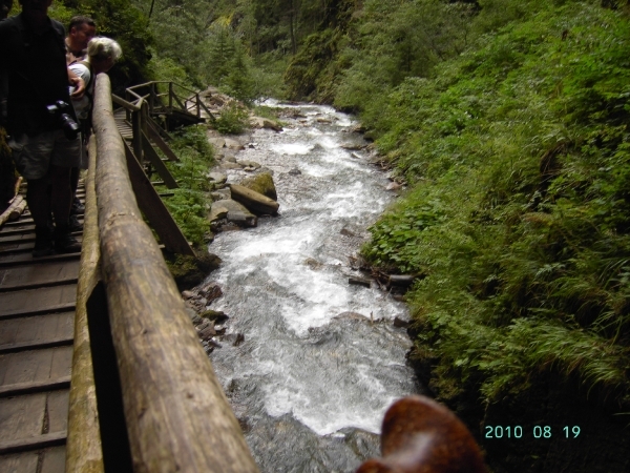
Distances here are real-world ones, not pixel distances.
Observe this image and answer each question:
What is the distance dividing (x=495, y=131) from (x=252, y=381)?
6.47m

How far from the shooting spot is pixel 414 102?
14.8m

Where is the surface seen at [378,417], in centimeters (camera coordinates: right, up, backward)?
(73, -209, -486)

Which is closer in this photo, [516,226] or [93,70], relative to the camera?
[93,70]

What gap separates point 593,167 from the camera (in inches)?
177

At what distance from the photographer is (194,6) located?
102 feet

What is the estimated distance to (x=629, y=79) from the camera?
15.7 ft

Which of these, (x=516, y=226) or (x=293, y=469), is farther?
(x=516, y=226)

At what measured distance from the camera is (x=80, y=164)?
11.6 feet

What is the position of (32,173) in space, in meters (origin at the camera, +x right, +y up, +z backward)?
(-2.21, 0.49, -3.29)

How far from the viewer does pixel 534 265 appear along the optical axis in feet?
14.3

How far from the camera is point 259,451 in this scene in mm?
4488

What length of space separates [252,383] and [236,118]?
1510cm

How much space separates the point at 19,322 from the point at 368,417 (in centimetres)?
363

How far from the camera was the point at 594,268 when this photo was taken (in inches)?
147

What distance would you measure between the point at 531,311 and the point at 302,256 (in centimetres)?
477

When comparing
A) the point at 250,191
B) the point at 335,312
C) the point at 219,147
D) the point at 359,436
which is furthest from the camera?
the point at 219,147

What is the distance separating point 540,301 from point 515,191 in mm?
2011

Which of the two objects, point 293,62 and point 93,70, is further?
point 293,62

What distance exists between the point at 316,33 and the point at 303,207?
29307 millimetres

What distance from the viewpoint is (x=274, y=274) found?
7.77 metres

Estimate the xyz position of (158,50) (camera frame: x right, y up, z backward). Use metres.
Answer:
(-8.94, 10.55, -23.95)

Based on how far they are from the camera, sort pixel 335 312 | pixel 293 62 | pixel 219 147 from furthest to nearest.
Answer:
1. pixel 293 62
2. pixel 219 147
3. pixel 335 312
